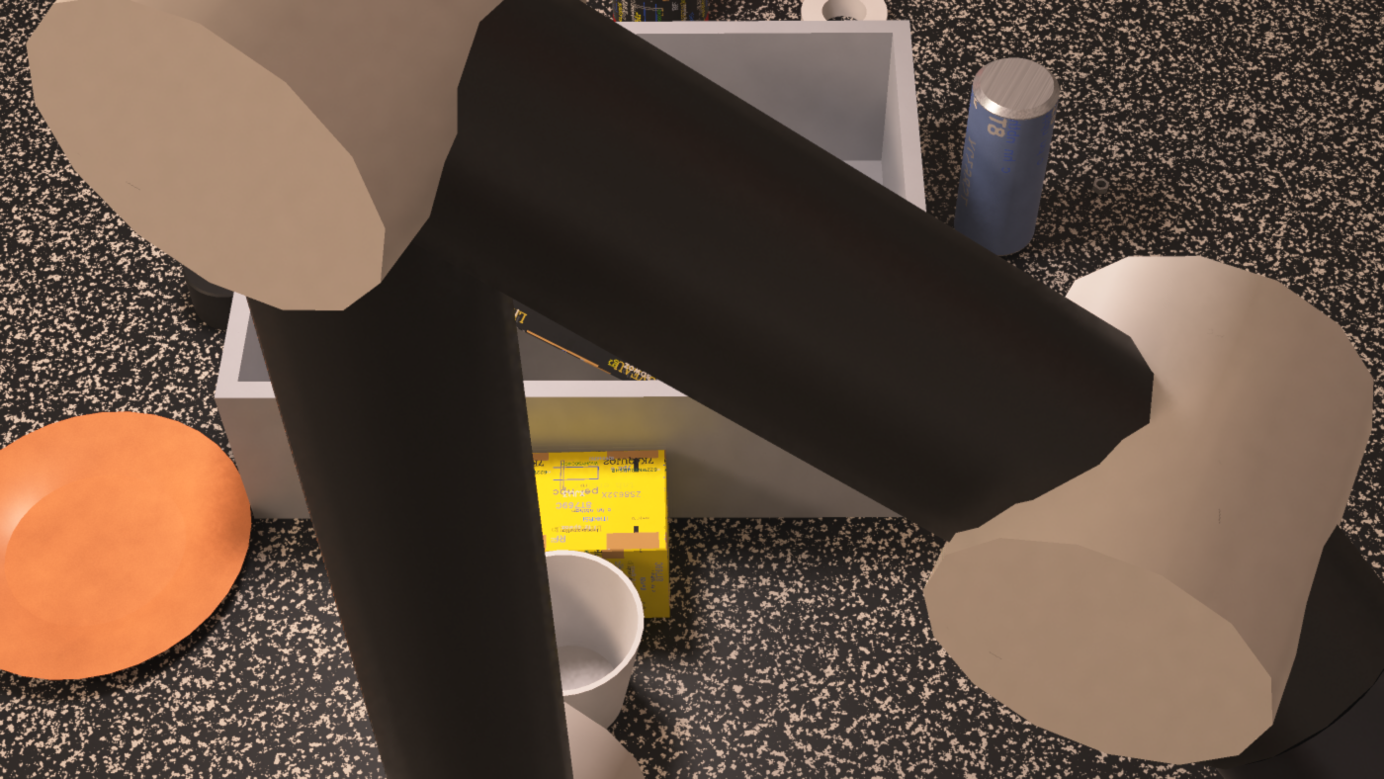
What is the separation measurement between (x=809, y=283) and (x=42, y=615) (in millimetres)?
759

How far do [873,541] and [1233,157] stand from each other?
40.5 centimetres

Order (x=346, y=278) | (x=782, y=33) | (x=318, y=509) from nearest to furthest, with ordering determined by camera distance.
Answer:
(x=346, y=278)
(x=318, y=509)
(x=782, y=33)

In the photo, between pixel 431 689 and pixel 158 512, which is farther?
pixel 158 512

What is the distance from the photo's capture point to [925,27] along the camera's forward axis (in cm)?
144.9

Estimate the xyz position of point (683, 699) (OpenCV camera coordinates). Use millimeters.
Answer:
(-5, 173, 1122)

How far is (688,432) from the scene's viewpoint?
112.7cm

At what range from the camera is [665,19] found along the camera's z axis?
140.6 centimetres

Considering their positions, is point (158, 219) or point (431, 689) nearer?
point (158, 219)

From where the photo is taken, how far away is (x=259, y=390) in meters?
1.11

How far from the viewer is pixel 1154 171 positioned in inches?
53.57

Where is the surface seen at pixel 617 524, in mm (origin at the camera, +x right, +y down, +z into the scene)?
(-41, 74, 1106)

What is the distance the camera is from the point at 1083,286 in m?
0.63

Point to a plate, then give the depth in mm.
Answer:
[113, 542], 1186 mm

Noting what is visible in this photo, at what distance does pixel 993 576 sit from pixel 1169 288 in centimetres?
10.5

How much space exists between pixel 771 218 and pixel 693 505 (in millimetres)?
664

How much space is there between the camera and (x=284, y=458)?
1.15 meters

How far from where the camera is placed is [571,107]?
1.689 feet
